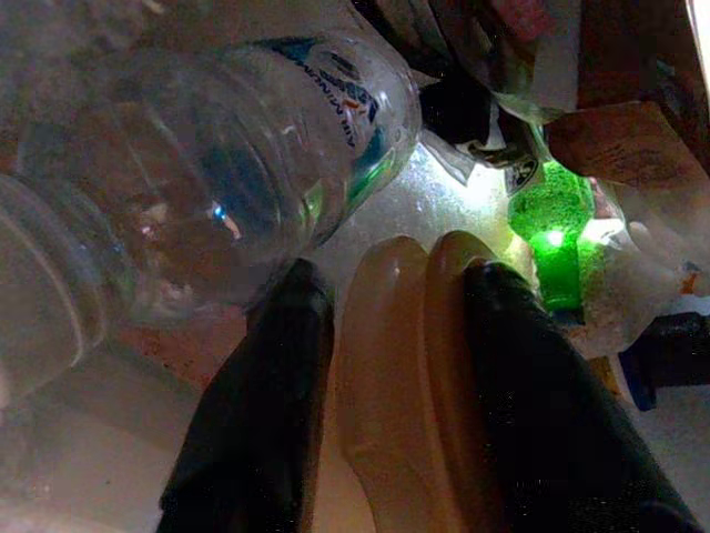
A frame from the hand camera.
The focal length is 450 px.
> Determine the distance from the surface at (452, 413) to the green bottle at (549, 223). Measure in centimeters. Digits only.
31.1
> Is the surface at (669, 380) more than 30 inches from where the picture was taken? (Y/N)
N
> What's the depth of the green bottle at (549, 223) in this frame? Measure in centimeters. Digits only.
34.8
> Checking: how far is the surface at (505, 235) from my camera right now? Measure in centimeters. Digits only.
37.1
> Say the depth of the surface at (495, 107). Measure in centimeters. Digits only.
26.0
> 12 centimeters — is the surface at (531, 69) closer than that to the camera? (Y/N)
N
